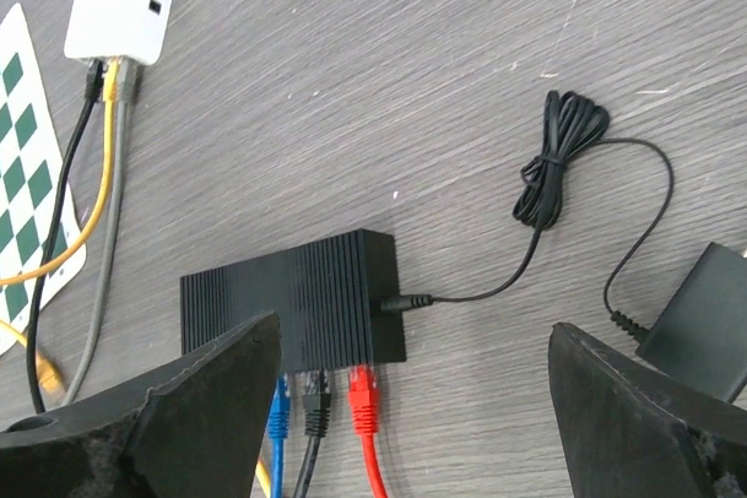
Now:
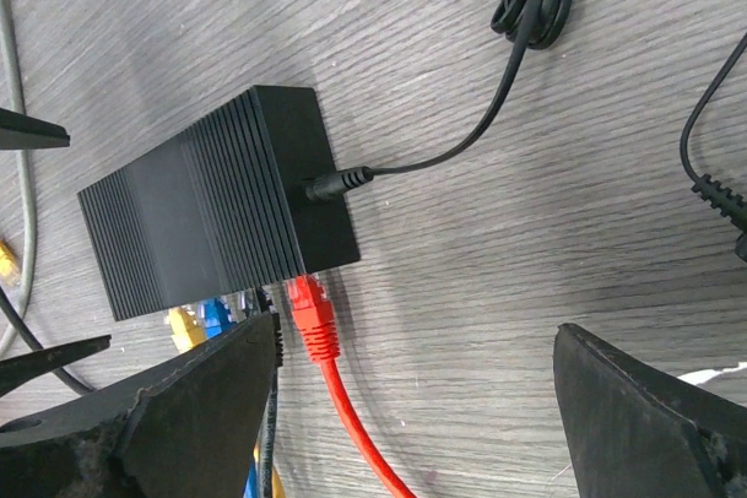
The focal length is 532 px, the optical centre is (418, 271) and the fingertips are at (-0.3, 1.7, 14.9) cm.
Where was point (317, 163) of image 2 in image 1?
[389, 288]
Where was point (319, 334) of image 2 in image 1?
[366, 412]
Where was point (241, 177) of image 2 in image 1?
[335, 285]
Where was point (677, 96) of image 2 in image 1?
[601, 268]
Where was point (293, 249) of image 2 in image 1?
[366, 343]
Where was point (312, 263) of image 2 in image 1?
[377, 356]
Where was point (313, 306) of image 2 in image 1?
[367, 389]
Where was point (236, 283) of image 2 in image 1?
[309, 365]
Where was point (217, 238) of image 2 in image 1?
[302, 328]
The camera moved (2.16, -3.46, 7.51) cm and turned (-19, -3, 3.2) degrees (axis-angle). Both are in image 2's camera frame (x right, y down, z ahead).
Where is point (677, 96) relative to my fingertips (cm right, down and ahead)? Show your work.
Match in image 1: (601, 268)
Lens distortion: small
Without the rotation = (601, 268) rotated by (19, 3, -3.2) degrees = (640, 70)
Parallax in x = 640 - 677 = -37 px
Pixels from centre = 640 - 418 = 222 px
Depth = (focal length * move right - pixels from centre * move ahead) / parallax = (532 * 2.16 - 222 * 7.51) / (-37) = (1149.12 - 1667.22) / (-37) = -518.1 / (-37) = 14.0 cm
Right of the camera = (x - centre x) * depth / focal length = (677 - 418) * 14.0 / 532 = 6.8 cm
Down from the camera = (y - centre y) * depth / focal length = (96 - 271) * 14.0 / 532 = -4.6 cm
From the fingertips = (right, down, depth) - fingertips = (6.8, -4.6, 14.0) - (-0.3, 1.7, 14.9) = (7.1, -6.3, -0.9) cm
If I closed now, would that point be between the fingertips? no
